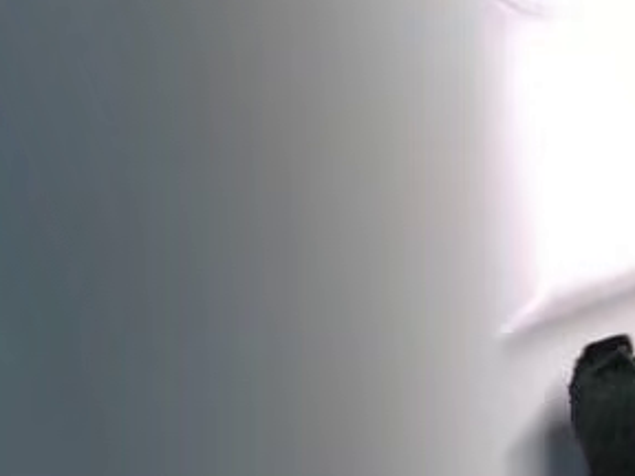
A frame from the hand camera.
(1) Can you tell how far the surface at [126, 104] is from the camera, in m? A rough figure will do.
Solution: 0.05m
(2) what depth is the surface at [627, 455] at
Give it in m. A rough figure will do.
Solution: 0.08m
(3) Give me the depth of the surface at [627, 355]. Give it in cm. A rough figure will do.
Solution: 9cm
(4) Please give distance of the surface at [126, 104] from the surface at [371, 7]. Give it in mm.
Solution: 15mm
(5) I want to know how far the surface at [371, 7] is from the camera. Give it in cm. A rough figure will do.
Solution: 5cm
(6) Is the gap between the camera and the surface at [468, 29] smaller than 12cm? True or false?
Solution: true
